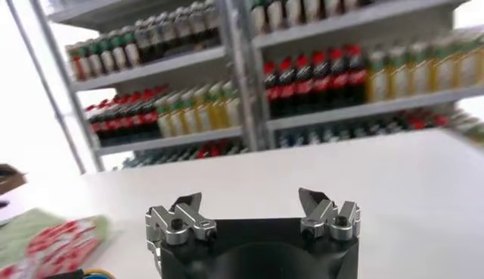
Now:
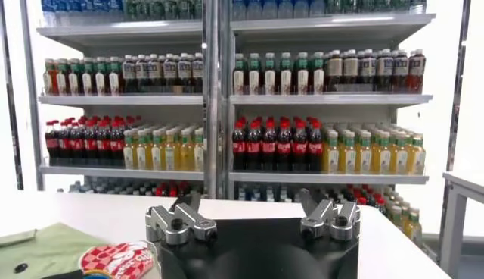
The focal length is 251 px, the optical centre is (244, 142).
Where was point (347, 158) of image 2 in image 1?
[396, 81]
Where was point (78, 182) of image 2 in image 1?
[128, 158]
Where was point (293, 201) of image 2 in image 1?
[339, 139]
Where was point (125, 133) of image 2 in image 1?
[156, 103]
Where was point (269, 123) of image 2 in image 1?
[301, 60]
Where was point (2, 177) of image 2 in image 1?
[69, 164]
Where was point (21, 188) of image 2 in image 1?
[82, 172]
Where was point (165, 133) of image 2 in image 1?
[194, 96]
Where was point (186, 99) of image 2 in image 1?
[207, 54]
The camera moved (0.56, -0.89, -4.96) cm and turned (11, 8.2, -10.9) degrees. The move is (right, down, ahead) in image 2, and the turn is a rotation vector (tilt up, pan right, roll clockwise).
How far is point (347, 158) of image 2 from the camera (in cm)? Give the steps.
Match in image 1: (396, 81)
Lens distortion: small
Without the rotation = (396, 81) rotated by (-11, -8.2, 10.9) degrees = (352, 156)
Disparity in x = 352 − 347 = 5 px, too small to triangulate
Estimated depth ≈ 111.8 cm
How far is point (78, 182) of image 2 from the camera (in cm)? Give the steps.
Match in image 1: (128, 158)
Lens distortion: small
Without the rotation = (128, 158) rotated by (-11, -8.2, 10.9) degrees = (72, 182)
Disparity in x = 72 − 78 = -6 px, too small to triangulate
Estimated depth ≈ 149.8 cm
